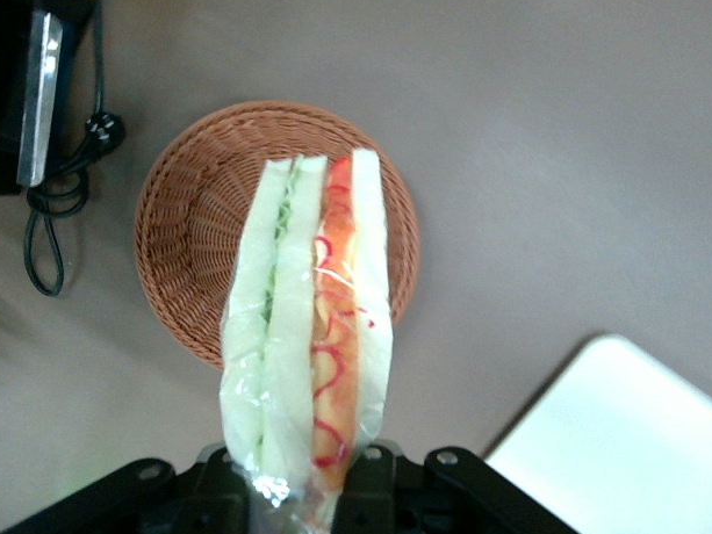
How far is pixel (206, 59) from me, looking through this camera?
476 mm.
Depth check: which is nearer the camera, the sandwich or pixel (51, 521)?
Pixel (51, 521).
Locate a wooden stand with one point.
No wooden stand visible.
Give a pixel on the basket, and its distance along the optical axis in mm.
(192, 217), 500 mm
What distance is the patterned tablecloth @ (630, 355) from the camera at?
Patterned tablecloth not visible.
